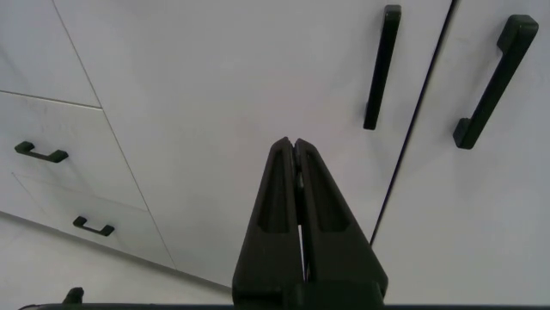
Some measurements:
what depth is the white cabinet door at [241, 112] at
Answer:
Approx. 11.0 inches.
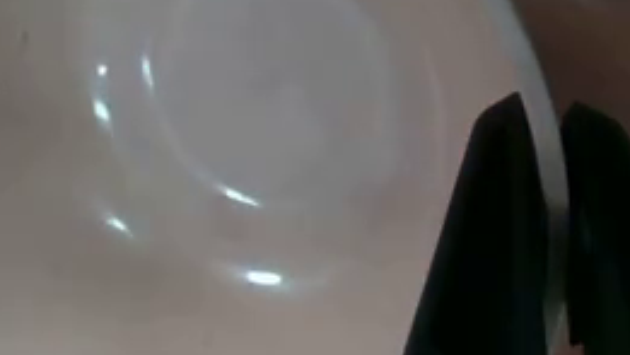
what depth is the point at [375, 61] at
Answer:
Approx. 6.3 inches.
